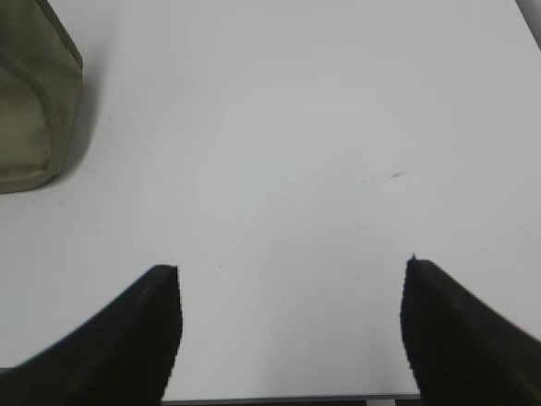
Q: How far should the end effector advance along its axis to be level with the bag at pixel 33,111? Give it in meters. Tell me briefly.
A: The gripper's remaining advance to be level with the bag at pixel 33,111 is 0.275 meters.
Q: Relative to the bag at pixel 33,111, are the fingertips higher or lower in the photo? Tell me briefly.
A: In the photo, the fingertips appear lower than the bag at pixel 33,111.
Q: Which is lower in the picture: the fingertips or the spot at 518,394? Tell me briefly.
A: The spot at 518,394 is lower in the picture.
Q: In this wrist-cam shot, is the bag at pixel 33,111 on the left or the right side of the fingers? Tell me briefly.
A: To line up with the bag at pixel 33,111, the gripper must shift left.
